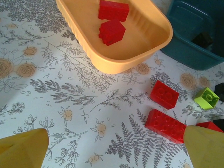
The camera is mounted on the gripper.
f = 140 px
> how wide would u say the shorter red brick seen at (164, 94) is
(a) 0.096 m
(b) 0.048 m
b
